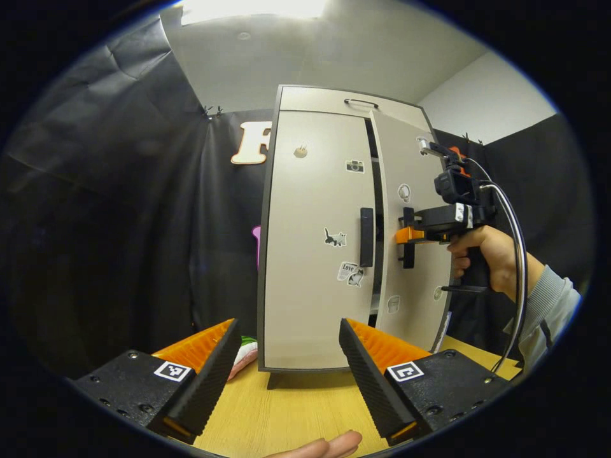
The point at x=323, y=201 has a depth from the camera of 17.7 inches.
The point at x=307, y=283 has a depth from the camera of 16.9 inches.
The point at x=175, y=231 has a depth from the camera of 27.8 inches.
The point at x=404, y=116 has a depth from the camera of 20.4 inches.
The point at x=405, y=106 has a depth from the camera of 20.8 inches.
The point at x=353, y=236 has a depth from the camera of 17.6 inches.
